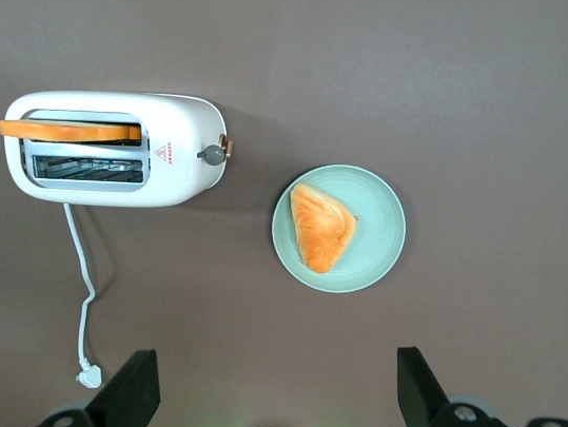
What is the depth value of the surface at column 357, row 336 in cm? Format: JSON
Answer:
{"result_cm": 66.8}
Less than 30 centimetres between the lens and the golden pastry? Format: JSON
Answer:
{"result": false}
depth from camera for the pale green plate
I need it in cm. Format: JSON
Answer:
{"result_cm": 61.2}
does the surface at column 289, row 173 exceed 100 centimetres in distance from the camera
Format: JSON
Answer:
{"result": false}
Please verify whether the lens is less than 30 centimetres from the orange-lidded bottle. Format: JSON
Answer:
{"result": null}
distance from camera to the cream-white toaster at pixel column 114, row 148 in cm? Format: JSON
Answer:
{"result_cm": 46.8}
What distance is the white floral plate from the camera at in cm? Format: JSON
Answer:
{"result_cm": null}
